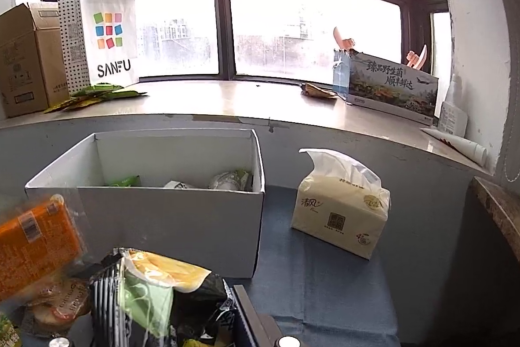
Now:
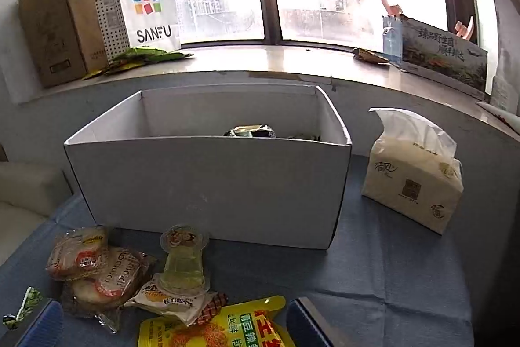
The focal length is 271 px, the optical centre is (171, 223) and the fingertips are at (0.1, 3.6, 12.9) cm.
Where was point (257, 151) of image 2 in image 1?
[187, 199]
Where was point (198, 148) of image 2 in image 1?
[139, 196]
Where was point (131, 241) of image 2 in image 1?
[81, 272]
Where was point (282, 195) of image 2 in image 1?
[207, 234]
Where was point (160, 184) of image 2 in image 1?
[104, 225]
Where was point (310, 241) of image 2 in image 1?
[235, 272]
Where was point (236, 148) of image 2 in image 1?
[171, 197]
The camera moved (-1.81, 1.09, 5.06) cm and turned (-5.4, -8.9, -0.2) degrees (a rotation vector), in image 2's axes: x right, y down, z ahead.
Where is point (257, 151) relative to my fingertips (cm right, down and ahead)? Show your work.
In image 1: (187, 199)
Lens distortion: too large to triangulate
Estimated depth ≈ 20.8 cm
Right of the camera ≈ 7.0 cm
Down from the camera ≈ -5.9 cm
From the fingertips = (right, down, depth) − fingertips = (7.0, -5.9, 20.8) − (0.1, 3.6, 12.9) = (6.9, -9.5, 7.9) cm
Between the fingers? no
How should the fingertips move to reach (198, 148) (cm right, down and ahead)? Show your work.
In image 1: (139, 196)
Lens distortion: too large to triangulate
Estimated depth ≈ 22.6 cm
Right of the camera ≈ 2.3 cm
Down from the camera ≈ -6.4 cm
From the fingertips = (right, down, depth) − fingertips = (2.3, -6.4, 22.6) − (0.1, 3.6, 12.9) = (2.2, -10.0, 9.7) cm
Between the fingers? no
